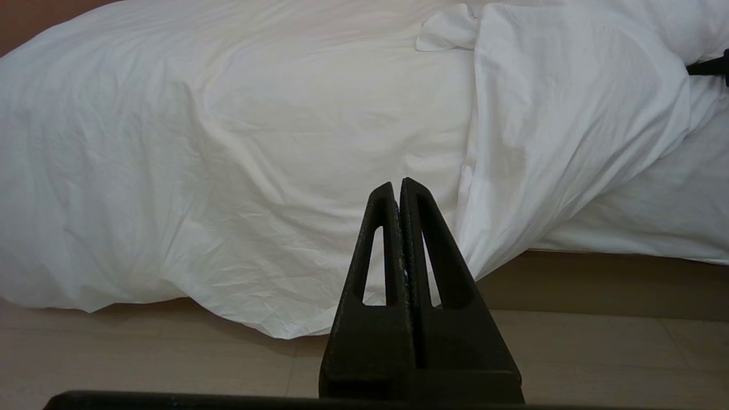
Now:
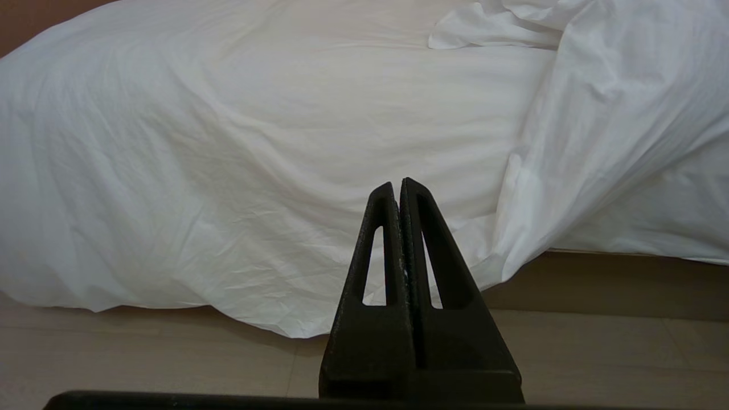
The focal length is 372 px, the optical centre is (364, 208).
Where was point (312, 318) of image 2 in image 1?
[295, 319]
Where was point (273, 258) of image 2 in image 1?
[261, 258]
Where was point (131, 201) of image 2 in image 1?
[122, 201]
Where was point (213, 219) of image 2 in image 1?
[202, 219]
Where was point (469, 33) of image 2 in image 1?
[455, 37]
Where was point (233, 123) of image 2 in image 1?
[221, 125]
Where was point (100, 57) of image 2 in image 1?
[93, 59]
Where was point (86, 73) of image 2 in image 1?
[79, 75]
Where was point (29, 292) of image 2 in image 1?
[23, 291]
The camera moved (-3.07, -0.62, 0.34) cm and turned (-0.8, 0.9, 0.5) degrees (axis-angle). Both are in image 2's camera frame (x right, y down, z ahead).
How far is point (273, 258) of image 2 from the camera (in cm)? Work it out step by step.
Match in image 1: (261, 258)
Lens distortion: small
Without the rotation = (261, 258) rotated by (0.8, -0.9, -0.5) degrees = (255, 254)
Parallax in x = 255 − 273 = -18 px
Pixels from centre = 255 − 364 = -109 px
Depth = (focal length × move right − pixels from centre × move ahead) ÷ parallax = (372 × (-3.07) − (-109) × 0.34) ÷ (-18) = (-1142.04 − (-37.06)) ÷ (-18) = -1104.98 ÷ (-18) = 61.4 cm
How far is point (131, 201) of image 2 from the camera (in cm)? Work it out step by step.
Match in image 1: (122, 201)
Lens distortion: small
Without the rotation = (122, 201) rotated by (0.8, -0.9, -0.5) degrees = (113, 198)
Parallax in x = 113 − 131 = -18 px
Pixels from centre = 113 − 364 = -251 px
Depth = (focal length × move right − pixels from centre × move ahead) ÷ parallax = (372 × (-3.07) − (-251) × 0.34) ÷ (-18) = (-1142.04 − (-85.34)) ÷ (-18) = -1056.7 ÷ (-18) = 58.7 cm
